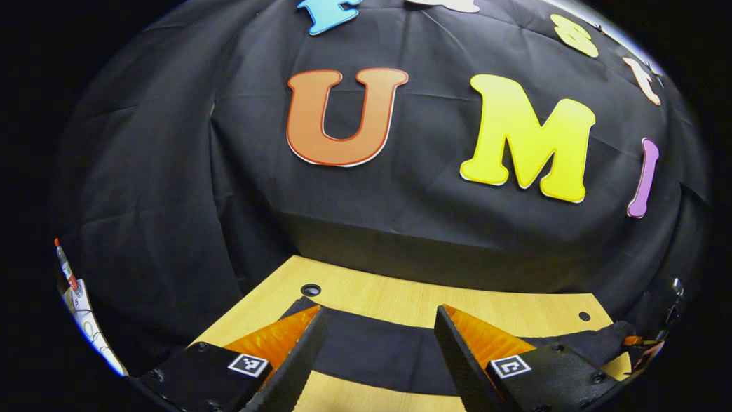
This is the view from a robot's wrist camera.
More than 100 cm between the camera and the point at (x=446, y=129)?
Answer:
No
Depth of the light wooden table at pixel (x=389, y=302) from the viewer? Give it in cm. A rough figure will do.
Answer:
52 cm
is the point at (x=268, y=93) nearer to camera compared to the point at (x=540, y=191)
Answer:
No
Check: the point at (x=352, y=331) nearer than 60 cm to camera?
Answer:
Yes
